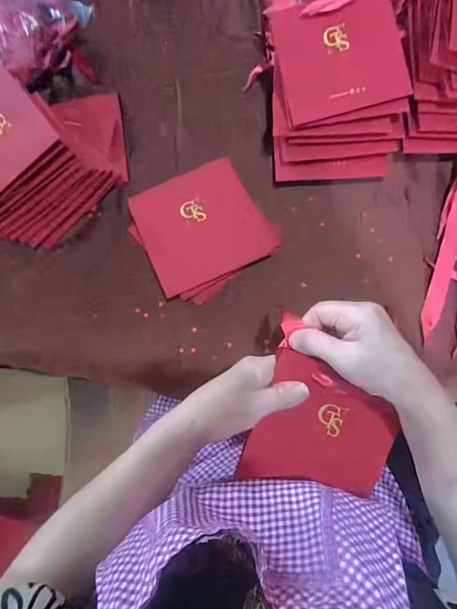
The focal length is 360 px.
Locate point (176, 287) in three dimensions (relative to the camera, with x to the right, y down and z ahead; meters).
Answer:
(-0.061, -0.019, 0.435)

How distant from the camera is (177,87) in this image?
525 mm

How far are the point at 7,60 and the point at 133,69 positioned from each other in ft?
0.516

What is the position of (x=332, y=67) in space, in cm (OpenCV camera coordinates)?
(12.4, -28.2, 43.6)

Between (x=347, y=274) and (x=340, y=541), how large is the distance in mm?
293

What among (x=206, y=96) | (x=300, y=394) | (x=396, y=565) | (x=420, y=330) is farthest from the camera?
(x=206, y=96)

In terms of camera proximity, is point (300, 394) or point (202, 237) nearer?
point (300, 394)

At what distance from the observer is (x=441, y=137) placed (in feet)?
1.444

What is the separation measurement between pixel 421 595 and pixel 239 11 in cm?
71.0

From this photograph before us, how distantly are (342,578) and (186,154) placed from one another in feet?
1.609

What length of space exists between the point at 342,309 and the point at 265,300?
0.146 meters

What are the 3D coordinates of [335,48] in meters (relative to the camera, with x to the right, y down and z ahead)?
(0.127, -0.303, 0.434)

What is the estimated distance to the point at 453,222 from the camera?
17.16 inches

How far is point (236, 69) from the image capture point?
0.524 m

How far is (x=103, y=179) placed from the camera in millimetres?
472

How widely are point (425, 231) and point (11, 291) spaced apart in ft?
1.688

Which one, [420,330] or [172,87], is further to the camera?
[172,87]

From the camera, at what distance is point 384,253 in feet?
1.455

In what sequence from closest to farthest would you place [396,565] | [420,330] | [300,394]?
1. [396,565]
2. [300,394]
3. [420,330]

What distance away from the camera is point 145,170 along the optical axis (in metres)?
0.495

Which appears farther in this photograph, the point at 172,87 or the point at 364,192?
the point at 172,87

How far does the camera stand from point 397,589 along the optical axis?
22.2 centimetres

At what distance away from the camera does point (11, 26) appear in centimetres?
47.8
